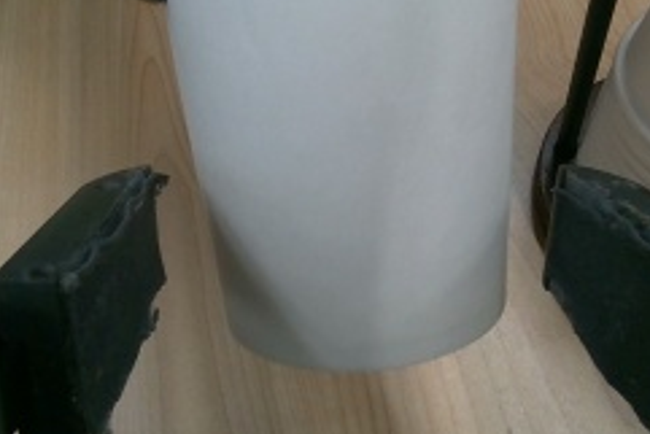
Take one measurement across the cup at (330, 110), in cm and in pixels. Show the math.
True size ≈ 5.8 cm
Edge pixels: (184, 110), (511, 110)
Apparent size = 511 - 184 = 327 px
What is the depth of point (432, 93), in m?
0.09
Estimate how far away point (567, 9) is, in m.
0.26
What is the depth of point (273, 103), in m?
0.09
